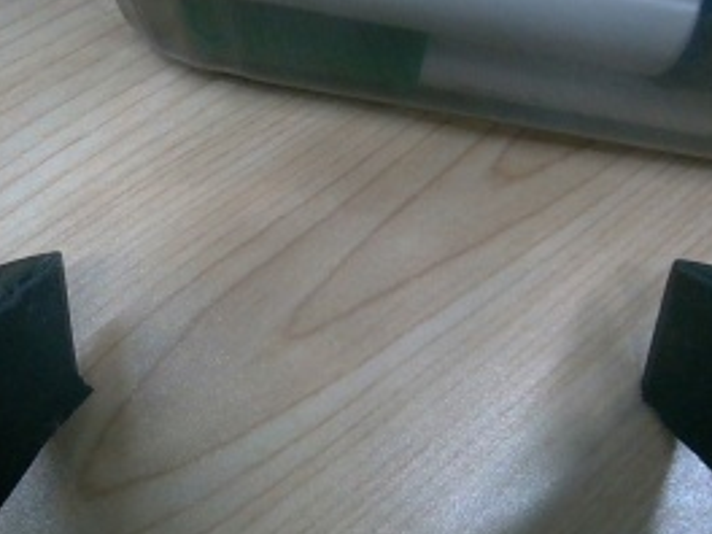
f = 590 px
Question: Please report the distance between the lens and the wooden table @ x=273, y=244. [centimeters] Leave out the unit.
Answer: 10.9

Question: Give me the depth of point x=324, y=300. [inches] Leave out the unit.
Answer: 4.2

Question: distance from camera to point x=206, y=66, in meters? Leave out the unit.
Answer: 0.116

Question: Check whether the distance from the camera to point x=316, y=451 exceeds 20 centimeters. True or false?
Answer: false

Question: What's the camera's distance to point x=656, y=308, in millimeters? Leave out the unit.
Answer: 112

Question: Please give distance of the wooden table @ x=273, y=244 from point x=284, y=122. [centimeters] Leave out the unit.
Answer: 2.8

